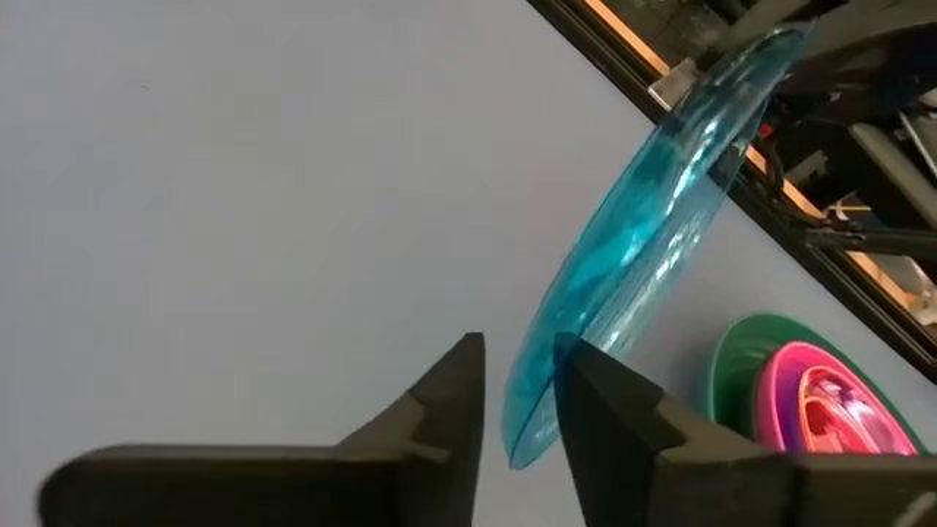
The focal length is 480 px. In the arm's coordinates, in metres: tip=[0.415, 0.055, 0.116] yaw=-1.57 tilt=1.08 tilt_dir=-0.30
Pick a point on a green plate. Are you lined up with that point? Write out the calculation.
Green plate: pixel (759, 331)
Going straight down, the gripper lands at: (364, 465)
Gap right in the picture ≈ 0.254 m
Gap up in the picture ≈ 0.113 m
Picture right, in the arm's axes = (cos(yaw), sin(yaw)) = (cos(-1.57), sin(-1.57)) = (0.001, -1.000)
Picture up, in the arm's axes = (-sin(yaw), cos(yaw)) = (1.000, 0.001)
Move = gap right · picture right + gap up · picture up = 0.254 · (0.001, -1.000) + 0.113 · (1.000, 0.001) = (0.113, -0.254) m
Target = tip + move = (0.415, 0.055) + (0.113, -0.254) = (0.528, -0.199) m
Length of the move = √(0.113² + (-0.254)²) = 0.278 m
Lined up (within 0.02 m)? 0.278 ≥ 0.02, so no
